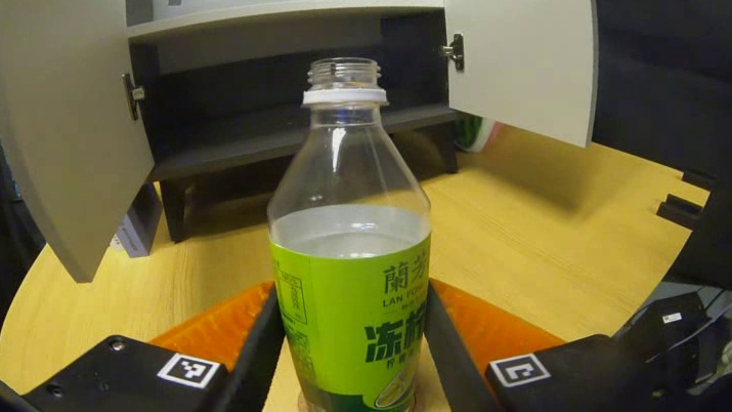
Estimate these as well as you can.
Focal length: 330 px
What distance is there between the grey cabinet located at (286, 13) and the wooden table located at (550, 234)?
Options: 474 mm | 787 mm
474 mm
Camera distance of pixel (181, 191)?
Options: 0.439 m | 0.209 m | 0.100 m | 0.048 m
0.439 m
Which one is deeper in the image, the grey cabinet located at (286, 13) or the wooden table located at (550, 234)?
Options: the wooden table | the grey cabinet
the wooden table
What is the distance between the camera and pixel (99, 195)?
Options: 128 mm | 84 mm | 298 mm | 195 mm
195 mm
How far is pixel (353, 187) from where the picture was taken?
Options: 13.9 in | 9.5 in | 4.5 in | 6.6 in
4.5 in
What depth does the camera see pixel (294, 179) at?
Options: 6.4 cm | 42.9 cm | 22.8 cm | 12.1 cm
12.1 cm
